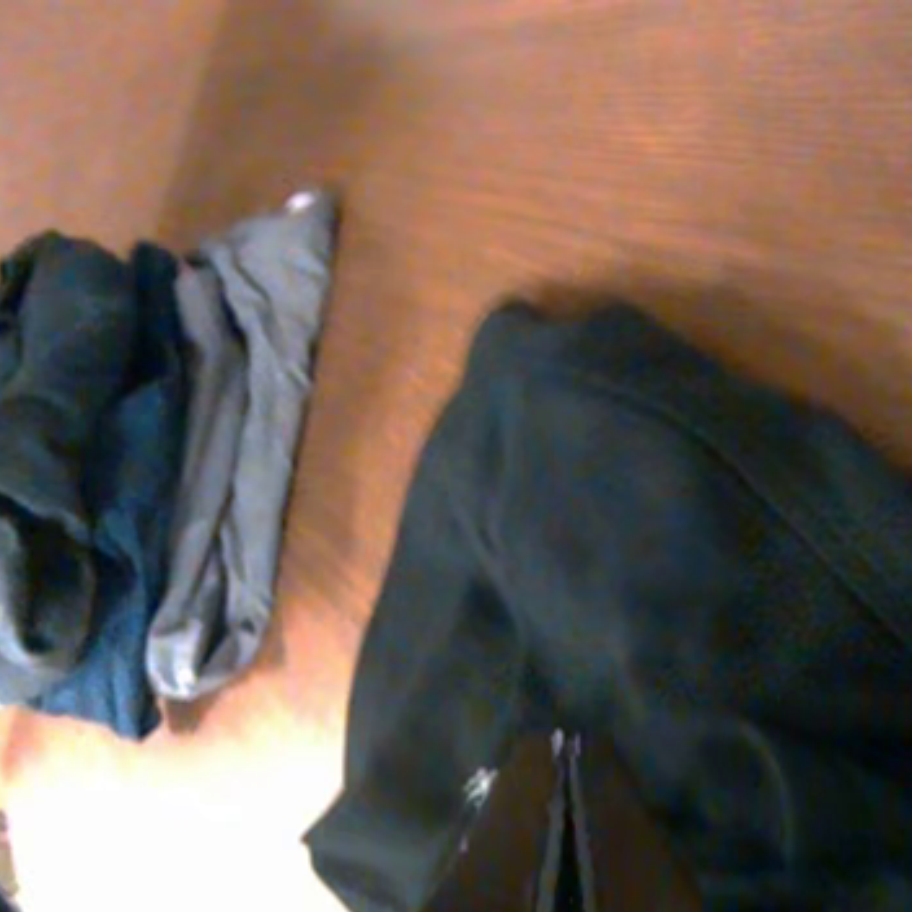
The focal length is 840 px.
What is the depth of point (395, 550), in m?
0.322
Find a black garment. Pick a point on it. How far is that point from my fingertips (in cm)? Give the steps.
Where the fingertips would meet: at (563, 772), depth ≈ 9.5 cm
Black garment: at (68, 376), depth ≈ 38.9 cm
Forward = object depth - fingertip depth = 38.9 - 9.5 = 29.4 cm
Right of the fingertips ≈ -23.1 cm
Down from the fingertips ≈ -7.5 cm
Straight-line distance = sqrt(forward^2 + right^2 + down^2) = sqrt(29.4^2 + (-23.1)^2 + (-7.5)^2) = 38.1 cm
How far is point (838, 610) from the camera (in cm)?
17.6
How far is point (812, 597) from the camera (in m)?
0.179
